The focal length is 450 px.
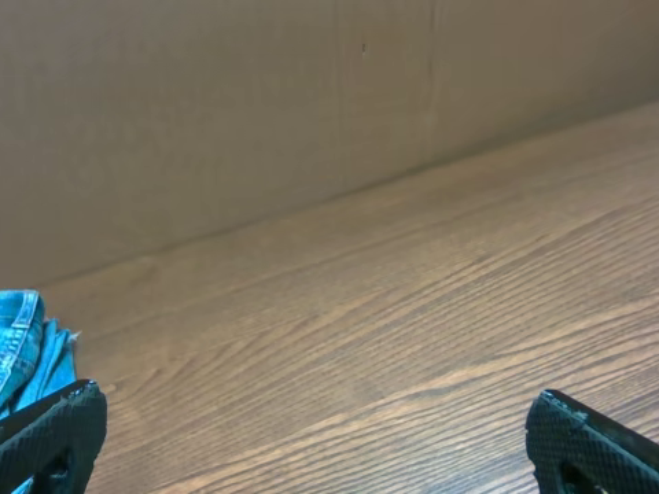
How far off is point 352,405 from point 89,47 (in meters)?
0.427

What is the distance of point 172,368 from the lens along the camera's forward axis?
385 mm

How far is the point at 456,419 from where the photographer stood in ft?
0.956

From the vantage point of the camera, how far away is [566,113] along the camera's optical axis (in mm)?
756

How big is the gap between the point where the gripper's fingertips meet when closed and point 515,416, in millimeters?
238

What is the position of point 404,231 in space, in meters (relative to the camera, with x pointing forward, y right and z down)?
(0.526, 0.087, -0.018)

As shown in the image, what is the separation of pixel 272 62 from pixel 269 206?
0.191 meters

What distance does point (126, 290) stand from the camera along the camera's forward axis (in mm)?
522

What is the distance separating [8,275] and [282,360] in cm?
41.4

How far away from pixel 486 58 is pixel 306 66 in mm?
273

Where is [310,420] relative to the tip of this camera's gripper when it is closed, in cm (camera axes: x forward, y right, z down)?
(21.5, -1.0, 8.7)

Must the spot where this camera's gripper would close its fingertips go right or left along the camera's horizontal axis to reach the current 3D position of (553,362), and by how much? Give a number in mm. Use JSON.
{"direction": "right", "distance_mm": 162}

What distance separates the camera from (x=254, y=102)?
533mm

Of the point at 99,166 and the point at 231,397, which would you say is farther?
the point at 99,166

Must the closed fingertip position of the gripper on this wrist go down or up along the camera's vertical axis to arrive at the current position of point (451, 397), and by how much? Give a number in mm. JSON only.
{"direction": "down", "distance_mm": 69}

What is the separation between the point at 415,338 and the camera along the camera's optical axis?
0.365 meters

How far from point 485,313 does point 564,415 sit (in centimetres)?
30.5

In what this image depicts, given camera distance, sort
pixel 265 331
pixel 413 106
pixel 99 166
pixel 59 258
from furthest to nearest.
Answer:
pixel 413 106 → pixel 59 258 → pixel 99 166 → pixel 265 331

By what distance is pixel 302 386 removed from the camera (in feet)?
1.116

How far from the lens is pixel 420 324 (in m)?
0.379

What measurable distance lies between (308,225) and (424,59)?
268mm

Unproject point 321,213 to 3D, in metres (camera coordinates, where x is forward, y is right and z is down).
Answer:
(0.610, -0.011, -0.046)

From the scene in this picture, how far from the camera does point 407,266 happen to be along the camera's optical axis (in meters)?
0.459

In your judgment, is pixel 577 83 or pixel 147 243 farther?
pixel 577 83

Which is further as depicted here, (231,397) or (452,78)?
(452,78)

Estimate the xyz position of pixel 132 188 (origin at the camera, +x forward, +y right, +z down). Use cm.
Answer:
(54.2, -24.2, -7.2)

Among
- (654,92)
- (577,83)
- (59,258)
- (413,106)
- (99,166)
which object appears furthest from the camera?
(654,92)
